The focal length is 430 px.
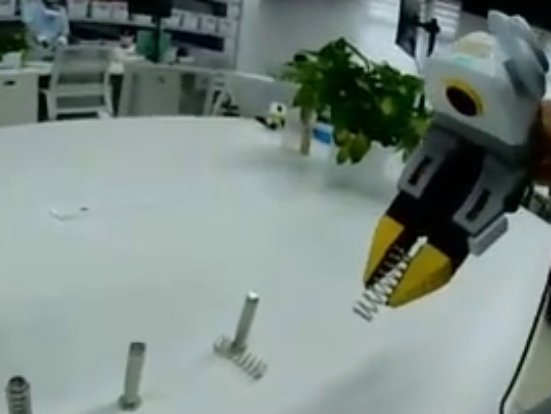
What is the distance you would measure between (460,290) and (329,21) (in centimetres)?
660.6

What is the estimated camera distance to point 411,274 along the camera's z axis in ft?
0.863

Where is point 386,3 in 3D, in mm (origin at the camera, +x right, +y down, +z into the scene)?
(1908, -3056, 5905)

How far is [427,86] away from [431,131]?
4.2 cm

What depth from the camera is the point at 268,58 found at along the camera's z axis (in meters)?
7.253

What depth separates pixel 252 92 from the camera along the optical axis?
1768 mm

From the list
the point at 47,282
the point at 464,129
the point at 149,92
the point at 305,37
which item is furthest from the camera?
the point at 305,37

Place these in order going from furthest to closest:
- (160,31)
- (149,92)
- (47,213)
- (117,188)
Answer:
1. (160,31)
2. (149,92)
3. (117,188)
4. (47,213)

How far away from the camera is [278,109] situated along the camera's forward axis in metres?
1.586

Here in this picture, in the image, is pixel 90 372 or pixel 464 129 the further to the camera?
pixel 90 372

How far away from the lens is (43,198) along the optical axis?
58.4 centimetres

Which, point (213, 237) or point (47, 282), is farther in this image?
point (213, 237)

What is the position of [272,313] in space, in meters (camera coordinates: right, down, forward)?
(-0.001, 0.111, 0.453)

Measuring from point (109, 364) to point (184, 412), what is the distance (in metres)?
0.078

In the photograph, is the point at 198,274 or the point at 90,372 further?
the point at 198,274

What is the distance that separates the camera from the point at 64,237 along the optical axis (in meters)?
0.486

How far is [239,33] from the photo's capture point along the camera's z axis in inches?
267.63

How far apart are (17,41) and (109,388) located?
3.658 meters

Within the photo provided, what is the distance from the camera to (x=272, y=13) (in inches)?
278.25

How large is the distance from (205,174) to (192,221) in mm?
249

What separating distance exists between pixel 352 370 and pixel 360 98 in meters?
0.651

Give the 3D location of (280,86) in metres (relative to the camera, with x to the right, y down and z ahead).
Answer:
(0.047, -0.501, 1.779)

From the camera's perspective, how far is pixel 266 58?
7322 mm
